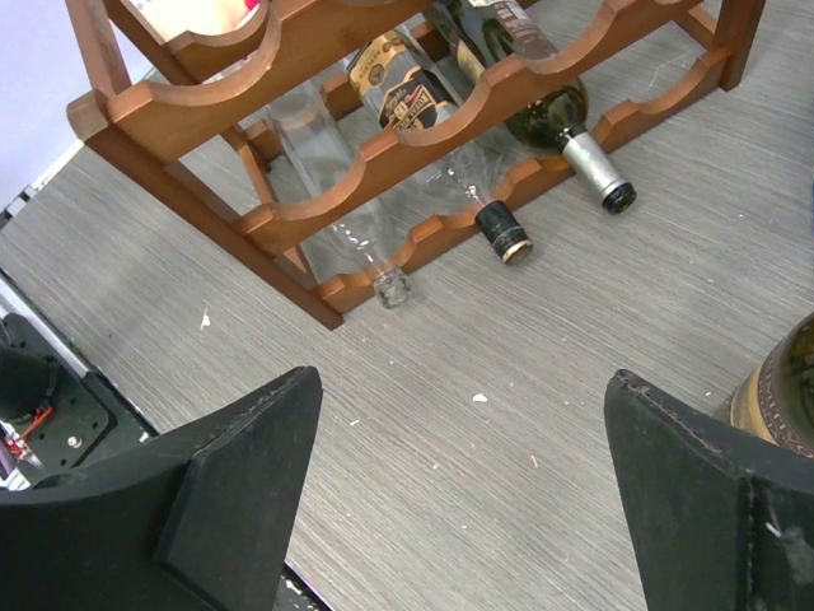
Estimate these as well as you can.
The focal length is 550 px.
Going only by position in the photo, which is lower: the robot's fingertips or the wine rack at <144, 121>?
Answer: the robot's fingertips
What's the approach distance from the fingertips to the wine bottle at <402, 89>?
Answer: 36 centimeters
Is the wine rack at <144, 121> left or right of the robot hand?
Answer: left
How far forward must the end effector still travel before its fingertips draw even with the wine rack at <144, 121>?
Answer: 16 centimeters
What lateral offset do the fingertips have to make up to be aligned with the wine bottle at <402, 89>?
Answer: left 5 centimeters
